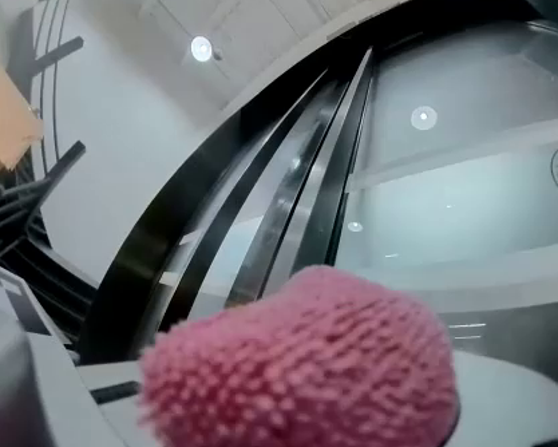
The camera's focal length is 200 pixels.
- Of the surface at (509, 194) and the surface at (380, 153), which one is farther from the camera?
- the surface at (380, 153)
- whats closer to the camera the surface at (416, 253) or the surface at (182, 276)
- the surface at (416, 253)
- From the camera, how far is the surface at (372, 177)?
- roughly 281 millimetres
- Camera distance of the surface at (177, 101)?
- roughly 3362 millimetres
- How far is the surface at (470, 196) from where the picture was taken?
- roughly 149 millimetres
- How far does the surface at (372, 177) sit from the surface at (509, 194)?
- roughly 190 millimetres
- What distance separates the surface at (470, 196) from the surface at (416, 253)?
- roughly 91 millimetres
